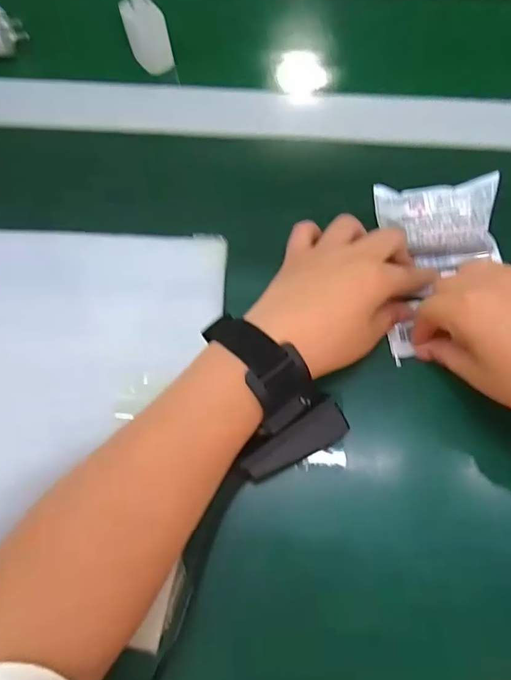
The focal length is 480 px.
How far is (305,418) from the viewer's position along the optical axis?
0.996ft

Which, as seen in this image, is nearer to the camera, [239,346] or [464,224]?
[239,346]

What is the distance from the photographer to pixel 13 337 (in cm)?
69.2

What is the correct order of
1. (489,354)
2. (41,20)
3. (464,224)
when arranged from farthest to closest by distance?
(41,20), (464,224), (489,354)

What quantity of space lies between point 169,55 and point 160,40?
1.6 cm

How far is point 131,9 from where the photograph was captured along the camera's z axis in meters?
0.41

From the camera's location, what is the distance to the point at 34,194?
0.41 meters

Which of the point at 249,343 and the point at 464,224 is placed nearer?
the point at 249,343

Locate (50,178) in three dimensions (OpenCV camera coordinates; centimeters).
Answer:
(-17.1, -13.7, 41.0)

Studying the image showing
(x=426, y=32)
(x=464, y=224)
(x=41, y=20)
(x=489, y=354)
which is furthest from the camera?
(x=426, y=32)

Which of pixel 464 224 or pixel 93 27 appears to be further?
pixel 93 27

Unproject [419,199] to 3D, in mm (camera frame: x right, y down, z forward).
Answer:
(118, -101, 335)

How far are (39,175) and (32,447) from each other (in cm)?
47.4

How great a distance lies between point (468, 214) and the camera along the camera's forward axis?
1.105ft

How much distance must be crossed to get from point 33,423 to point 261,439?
54.3 cm

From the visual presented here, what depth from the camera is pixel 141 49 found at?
439 mm

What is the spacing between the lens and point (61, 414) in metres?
0.76

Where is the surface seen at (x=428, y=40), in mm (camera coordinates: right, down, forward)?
(232, -400, 612)

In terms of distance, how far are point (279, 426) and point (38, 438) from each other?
0.57m

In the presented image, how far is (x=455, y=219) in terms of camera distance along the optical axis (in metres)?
0.34

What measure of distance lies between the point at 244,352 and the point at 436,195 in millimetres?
187

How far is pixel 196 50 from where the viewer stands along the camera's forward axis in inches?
25.34

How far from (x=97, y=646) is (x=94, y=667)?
0.035 ft
